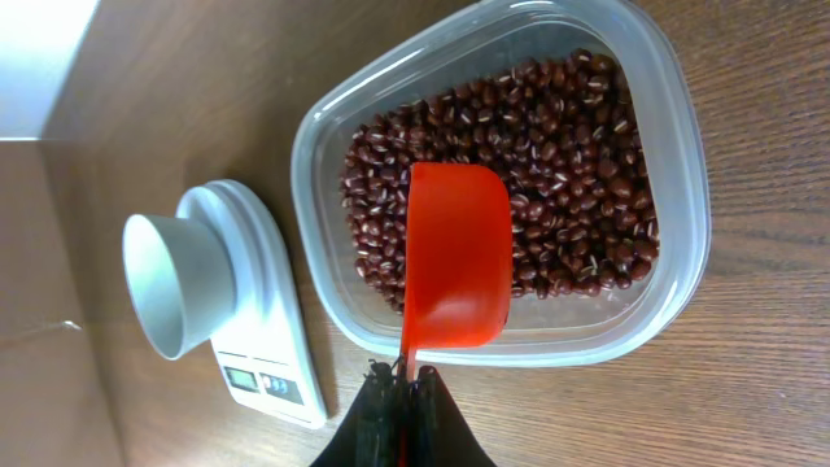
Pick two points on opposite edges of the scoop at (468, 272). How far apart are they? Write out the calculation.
Physical span ≈ 2.6 cm
Edges: (406, 270), (511, 275)
Apparent span = √((511 - 406)² + (275 - 270)²) = 105 px
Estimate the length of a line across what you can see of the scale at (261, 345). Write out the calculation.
Physical span ≈ 22.1 cm
Edges: (217, 180), (282, 418)
Apparent span = √((282 - 217)² + (418 - 180)²) = 247 px
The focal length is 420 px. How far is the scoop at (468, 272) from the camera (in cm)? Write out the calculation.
Distance from the camera = focal length · physical span / apparent span = 420 · 2.6 / 105 = 10.4 cm
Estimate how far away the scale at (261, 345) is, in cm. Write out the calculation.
Distance from the camera = focal length · physical span / apparent span = 420 · 22.1 / 247 = 37.6 cm
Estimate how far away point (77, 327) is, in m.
0.935
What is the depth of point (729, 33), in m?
0.148
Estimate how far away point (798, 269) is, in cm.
14.7
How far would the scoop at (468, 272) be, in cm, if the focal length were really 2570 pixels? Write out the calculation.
Distance from the camera = focal length · physical span / apparent span = 2570 · 2.6 / 105 = 63.6 cm
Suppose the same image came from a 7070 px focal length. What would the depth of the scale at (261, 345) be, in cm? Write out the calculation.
Distance from the camera = focal length · physical span / apparent span = 7070 · 22.1 / 247 = 632.6 cm
